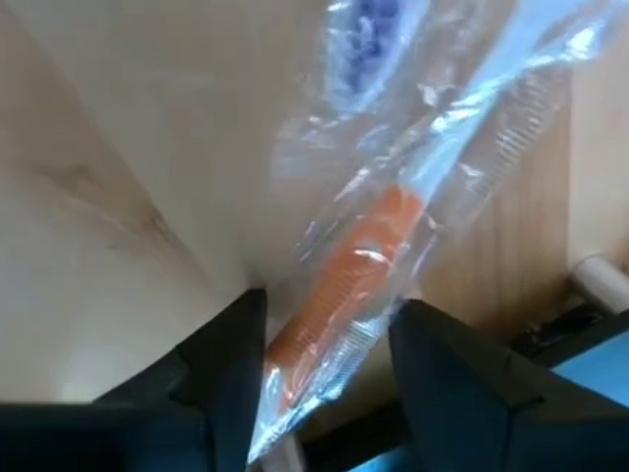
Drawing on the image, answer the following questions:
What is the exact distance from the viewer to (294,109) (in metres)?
0.083

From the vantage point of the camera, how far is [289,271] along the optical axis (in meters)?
0.105

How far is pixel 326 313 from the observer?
105 millimetres

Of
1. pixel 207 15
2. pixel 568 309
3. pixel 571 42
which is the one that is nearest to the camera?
pixel 207 15

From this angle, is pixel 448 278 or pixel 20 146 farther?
pixel 448 278

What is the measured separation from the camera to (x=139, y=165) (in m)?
0.080

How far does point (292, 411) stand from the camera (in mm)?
115

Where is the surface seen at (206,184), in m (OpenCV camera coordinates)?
(-0.020, -0.010, 0.086)

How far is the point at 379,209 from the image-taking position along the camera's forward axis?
10.0 cm

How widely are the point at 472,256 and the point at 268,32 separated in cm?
7.8

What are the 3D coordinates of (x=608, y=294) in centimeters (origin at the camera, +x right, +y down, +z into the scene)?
(8.2, 1.6, 13.6)

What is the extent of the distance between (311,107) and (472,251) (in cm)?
6.2

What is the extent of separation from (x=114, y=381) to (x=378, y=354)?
69 millimetres

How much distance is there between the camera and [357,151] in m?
0.092

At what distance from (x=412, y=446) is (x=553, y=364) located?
1.66 inches

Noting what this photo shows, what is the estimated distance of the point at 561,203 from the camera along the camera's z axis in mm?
123

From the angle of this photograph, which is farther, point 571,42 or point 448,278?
point 448,278

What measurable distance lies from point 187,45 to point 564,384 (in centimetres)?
7.4

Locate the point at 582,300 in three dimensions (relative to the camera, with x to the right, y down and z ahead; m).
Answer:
(0.084, 0.020, 0.154)

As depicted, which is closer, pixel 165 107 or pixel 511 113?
pixel 165 107

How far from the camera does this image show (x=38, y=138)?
0.234 feet

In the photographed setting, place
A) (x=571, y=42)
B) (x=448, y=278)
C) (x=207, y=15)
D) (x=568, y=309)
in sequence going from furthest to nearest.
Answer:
(x=568, y=309)
(x=448, y=278)
(x=571, y=42)
(x=207, y=15)

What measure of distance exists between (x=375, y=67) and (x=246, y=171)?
3.0 cm
